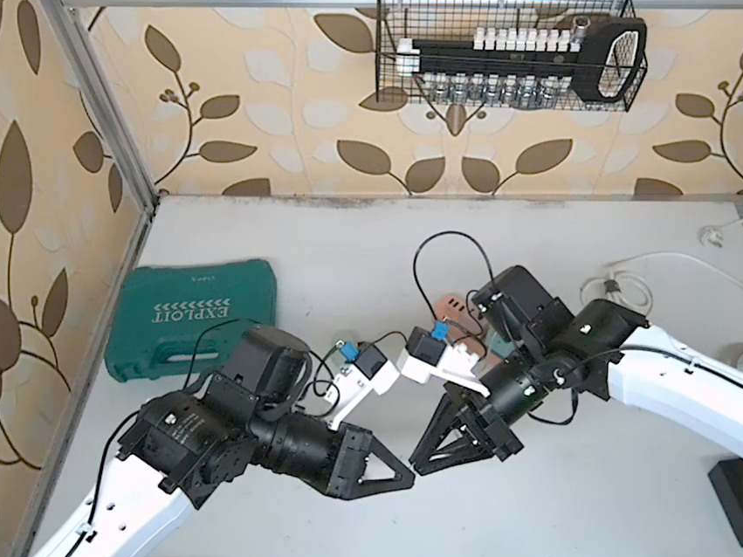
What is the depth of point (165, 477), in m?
0.47
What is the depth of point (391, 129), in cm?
113.8
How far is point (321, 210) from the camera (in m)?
1.22
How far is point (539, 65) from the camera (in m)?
0.85
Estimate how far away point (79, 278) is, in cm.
103.1
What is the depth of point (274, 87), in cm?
107.7
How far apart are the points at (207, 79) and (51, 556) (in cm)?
81.5
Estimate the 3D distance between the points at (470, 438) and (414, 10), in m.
0.63
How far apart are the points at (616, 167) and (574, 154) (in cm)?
8.8
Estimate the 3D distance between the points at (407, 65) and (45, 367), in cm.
69.2
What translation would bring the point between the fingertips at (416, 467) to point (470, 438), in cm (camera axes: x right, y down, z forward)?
5.4, -3.3, -1.3
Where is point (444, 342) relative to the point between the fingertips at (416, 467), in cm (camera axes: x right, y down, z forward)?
2.8, -13.1, -2.4
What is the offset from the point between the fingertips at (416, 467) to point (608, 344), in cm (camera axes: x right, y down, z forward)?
16.9, -13.8, -9.4
